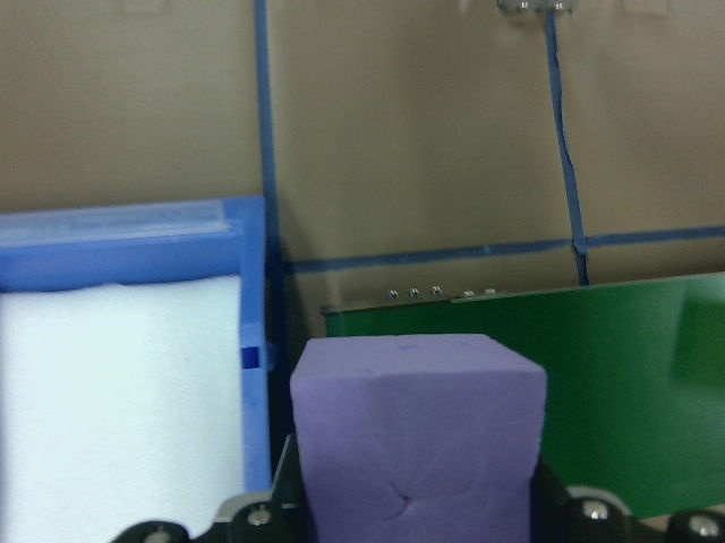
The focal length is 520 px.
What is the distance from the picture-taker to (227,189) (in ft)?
1.305

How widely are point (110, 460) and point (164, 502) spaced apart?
43 millimetres

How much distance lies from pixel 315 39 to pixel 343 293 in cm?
20.9

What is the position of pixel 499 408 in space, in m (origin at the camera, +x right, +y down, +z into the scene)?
(0.036, 0.037, 0.143)

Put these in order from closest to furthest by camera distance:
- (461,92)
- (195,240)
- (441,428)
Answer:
(441,428) → (195,240) → (461,92)

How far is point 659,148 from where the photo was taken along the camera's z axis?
445mm

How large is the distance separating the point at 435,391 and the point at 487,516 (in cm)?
3.9

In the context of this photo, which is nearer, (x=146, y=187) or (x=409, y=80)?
(x=146, y=187)

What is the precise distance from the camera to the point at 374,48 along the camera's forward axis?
42.9 centimetres

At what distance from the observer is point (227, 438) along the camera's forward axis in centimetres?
34.0

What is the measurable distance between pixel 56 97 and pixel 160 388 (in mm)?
237

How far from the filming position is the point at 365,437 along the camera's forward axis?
0.148 meters

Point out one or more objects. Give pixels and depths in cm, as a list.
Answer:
- purple block (417, 429): 14.7 cm

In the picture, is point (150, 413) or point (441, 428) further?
point (150, 413)

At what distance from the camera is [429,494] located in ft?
0.490

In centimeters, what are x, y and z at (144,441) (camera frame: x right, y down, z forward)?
(-14.2, 10.9, 33.4)

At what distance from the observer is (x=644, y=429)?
0.334 m

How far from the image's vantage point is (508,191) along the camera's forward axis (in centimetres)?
42.3
